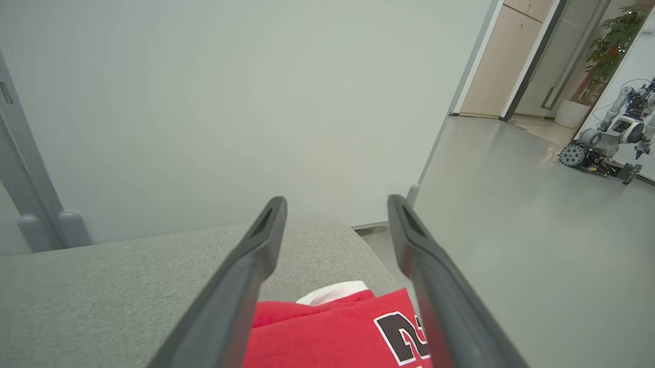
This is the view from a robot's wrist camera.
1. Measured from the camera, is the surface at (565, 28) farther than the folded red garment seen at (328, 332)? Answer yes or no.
Yes
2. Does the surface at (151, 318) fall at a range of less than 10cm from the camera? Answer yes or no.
No
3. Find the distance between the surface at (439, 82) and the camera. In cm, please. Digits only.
72
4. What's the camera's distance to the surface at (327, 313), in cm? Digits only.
24
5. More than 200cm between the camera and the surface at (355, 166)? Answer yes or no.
No
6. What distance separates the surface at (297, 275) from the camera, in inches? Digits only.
13
